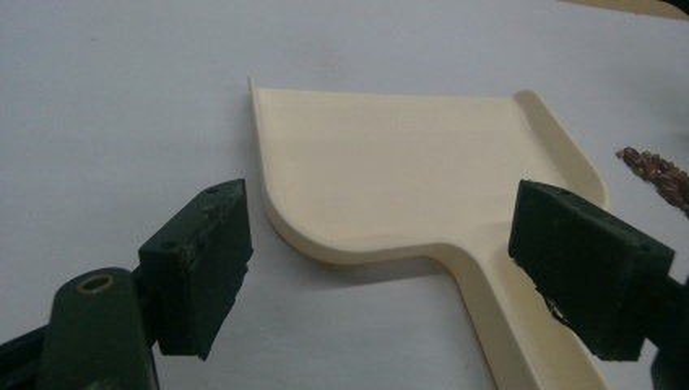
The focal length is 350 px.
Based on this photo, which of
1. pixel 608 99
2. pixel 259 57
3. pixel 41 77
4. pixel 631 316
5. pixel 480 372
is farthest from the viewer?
pixel 608 99

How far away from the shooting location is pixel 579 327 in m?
0.077

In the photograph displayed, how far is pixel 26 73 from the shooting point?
157 millimetres

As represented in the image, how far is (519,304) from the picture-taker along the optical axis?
0.145 meters

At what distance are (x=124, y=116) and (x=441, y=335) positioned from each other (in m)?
0.163

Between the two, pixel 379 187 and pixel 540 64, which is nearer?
pixel 379 187

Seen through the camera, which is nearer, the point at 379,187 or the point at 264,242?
the point at 264,242

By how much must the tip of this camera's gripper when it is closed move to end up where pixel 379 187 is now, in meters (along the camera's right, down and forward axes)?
(0.007, -0.010, 0.054)

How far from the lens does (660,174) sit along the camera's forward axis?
22.7 centimetres

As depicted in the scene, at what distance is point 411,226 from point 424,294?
31 millimetres

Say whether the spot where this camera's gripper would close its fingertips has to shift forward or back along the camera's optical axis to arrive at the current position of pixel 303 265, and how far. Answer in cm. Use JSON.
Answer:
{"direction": "forward", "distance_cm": 2.3}

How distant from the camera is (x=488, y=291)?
0.428 ft

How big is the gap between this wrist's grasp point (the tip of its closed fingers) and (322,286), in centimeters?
3.9

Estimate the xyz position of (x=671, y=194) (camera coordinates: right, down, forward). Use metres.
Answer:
(0.205, 0.000, 0.217)

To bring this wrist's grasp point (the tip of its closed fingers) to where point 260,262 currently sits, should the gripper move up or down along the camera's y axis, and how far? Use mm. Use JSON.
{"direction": "down", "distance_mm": 19}

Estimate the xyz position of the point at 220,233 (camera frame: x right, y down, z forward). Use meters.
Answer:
(-0.026, 0.008, 0.076)

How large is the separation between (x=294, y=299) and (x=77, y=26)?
0.604ft

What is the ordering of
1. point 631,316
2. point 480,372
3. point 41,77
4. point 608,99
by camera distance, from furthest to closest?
1. point 608,99
2. point 41,77
3. point 480,372
4. point 631,316

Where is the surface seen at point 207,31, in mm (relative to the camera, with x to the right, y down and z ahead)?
(-80, -96, 206)

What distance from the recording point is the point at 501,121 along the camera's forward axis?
0.736 feet

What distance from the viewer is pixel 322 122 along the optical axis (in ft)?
0.601

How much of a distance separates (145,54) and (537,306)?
0.729ft

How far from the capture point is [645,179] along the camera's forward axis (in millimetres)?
224

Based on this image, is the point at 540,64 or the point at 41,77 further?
the point at 540,64

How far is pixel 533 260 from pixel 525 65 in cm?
24.1

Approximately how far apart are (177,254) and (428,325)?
10.2 cm

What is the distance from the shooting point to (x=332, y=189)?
159 millimetres
